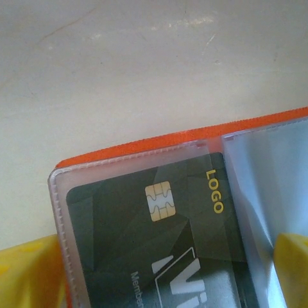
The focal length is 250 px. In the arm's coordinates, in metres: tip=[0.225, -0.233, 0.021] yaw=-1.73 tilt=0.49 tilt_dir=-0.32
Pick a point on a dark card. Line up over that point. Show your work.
Dark card: pixel (155, 238)
Where the gripper would land: (172, 247)
Gap right in the image ≈ -0.006 m
Gap up in the image ≈ 0.007 m
Image right, in the arm's axes = (cos(yaw), sin(yaw)) = (cos(-1.73), sin(-1.73)) = (-0.159, -0.987)
Image up, in the arm's axes = (-sin(yaw), cos(yaw)) = (0.987, -0.159)
Move = gap right · image right + gap up · image up = -0.006 · (-0.159, -0.987) + 0.007 · (0.987, -0.159) = (0.008, 0.005) m
Goal = tip + move = (0.225, -0.233) + (0.008, 0.005) = (0.233, -0.228) m
Length of the move = √(0.008² + 0.005²) = 0.009 m
Already lined up (within 0.02 m)? 0.009 < 0.02, so yes
